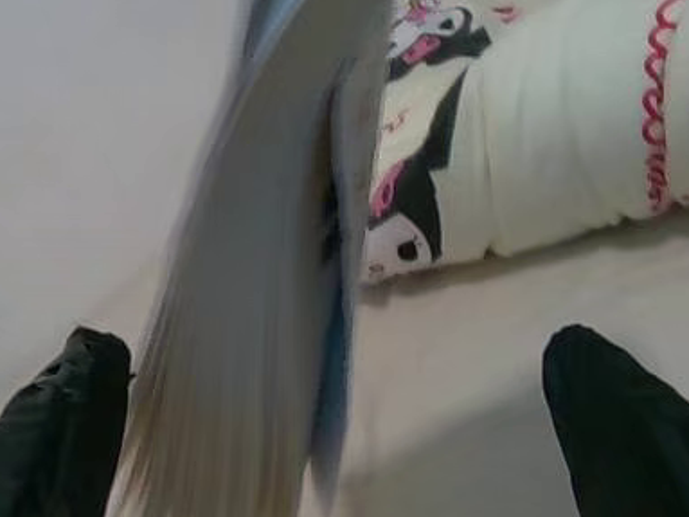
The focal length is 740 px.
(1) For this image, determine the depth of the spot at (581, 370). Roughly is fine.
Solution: approximately 99 mm
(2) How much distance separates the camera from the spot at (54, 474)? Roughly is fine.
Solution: approximately 72 mm
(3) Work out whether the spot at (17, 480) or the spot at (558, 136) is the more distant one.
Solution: the spot at (558, 136)
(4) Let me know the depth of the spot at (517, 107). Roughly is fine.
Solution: approximately 432 mm
